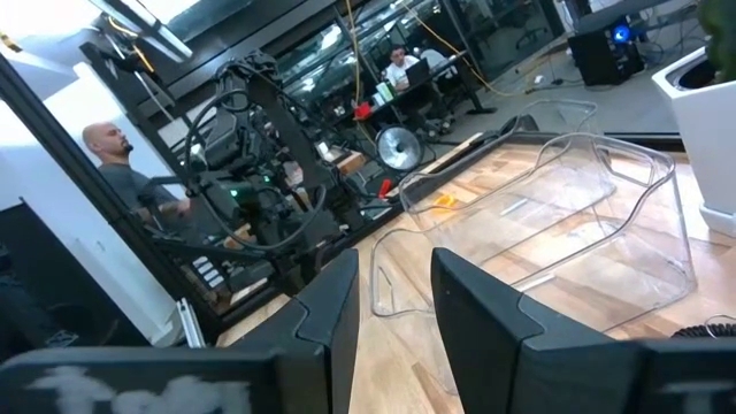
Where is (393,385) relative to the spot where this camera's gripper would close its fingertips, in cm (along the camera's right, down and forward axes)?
(1.7, 16.5, 26.8)

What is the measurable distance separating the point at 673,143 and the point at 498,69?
512.9 cm

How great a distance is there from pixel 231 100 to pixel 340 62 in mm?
4238

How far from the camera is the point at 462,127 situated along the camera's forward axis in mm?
4583

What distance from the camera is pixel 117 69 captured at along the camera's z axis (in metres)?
2.156

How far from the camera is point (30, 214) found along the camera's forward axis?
282.5 cm

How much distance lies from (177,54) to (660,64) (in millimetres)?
4214

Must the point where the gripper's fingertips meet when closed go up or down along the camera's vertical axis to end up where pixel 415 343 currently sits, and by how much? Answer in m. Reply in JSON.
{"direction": "down", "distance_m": 0.135}

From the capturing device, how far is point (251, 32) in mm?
4281

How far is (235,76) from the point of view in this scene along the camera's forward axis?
61.6cm

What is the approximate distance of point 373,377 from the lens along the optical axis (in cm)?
40.3

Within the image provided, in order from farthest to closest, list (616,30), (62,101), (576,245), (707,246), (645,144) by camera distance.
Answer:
(616,30) → (62,101) → (645,144) → (576,245) → (707,246)

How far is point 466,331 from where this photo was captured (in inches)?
3.15

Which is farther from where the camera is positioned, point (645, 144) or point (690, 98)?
point (645, 144)

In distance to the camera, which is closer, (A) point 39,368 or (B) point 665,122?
(A) point 39,368

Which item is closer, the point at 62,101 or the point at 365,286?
the point at 365,286

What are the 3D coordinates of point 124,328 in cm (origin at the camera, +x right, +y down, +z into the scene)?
(-190.1, 97.3, 291.6)

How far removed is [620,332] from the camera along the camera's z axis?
290mm

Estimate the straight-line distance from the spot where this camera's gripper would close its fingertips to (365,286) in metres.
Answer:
0.506

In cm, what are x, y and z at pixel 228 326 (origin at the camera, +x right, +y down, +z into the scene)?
(-28.3, 24.9, 76.5)

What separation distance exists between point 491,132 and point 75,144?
834 mm

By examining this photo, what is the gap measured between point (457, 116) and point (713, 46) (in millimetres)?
5022

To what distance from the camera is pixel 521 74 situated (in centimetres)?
506.5

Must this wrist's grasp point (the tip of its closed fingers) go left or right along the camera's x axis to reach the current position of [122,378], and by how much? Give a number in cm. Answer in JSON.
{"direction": "left", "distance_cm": 3.3}

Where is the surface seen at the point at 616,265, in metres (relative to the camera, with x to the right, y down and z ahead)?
(0.237, 0.057, 0.351)

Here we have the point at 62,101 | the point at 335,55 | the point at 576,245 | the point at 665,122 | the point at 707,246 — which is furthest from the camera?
the point at 335,55

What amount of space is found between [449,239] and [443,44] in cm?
479.5
